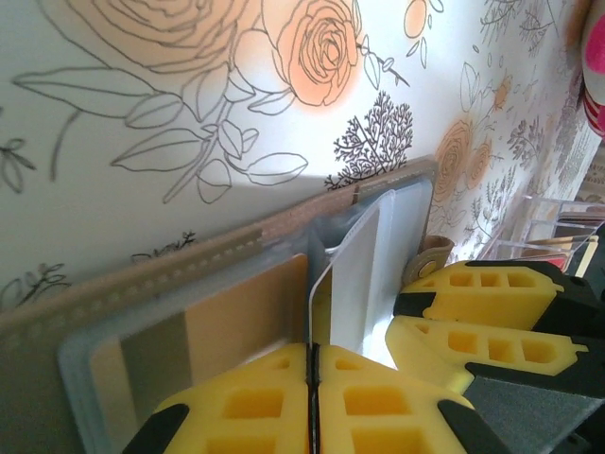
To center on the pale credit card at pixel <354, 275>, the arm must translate right.
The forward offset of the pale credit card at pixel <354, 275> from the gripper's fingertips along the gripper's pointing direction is 3 centimeters.
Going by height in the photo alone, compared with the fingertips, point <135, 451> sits lower.
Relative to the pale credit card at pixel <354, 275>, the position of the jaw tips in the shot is lower.
